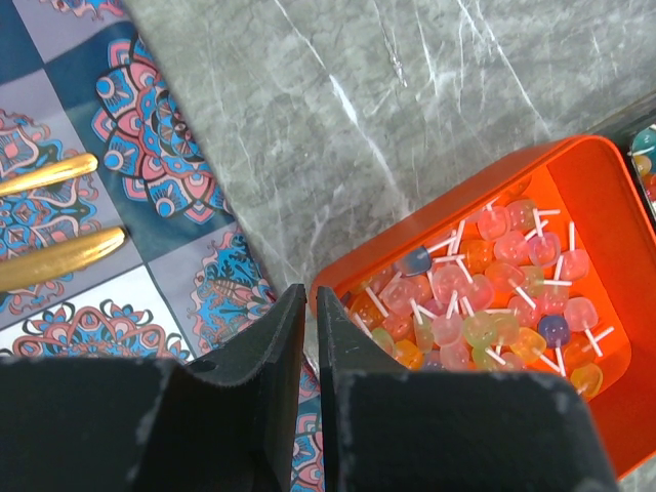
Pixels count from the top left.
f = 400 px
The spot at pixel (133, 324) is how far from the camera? 8.9 inches from the camera.
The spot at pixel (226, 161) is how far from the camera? 9.1 inches from the camera.
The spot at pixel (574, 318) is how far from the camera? 10.7 inches from the camera.
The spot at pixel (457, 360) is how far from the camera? 10.1 inches from the camera.
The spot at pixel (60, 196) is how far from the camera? 8.5 inches from the camera.
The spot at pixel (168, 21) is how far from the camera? 8.7 inches from the camera.
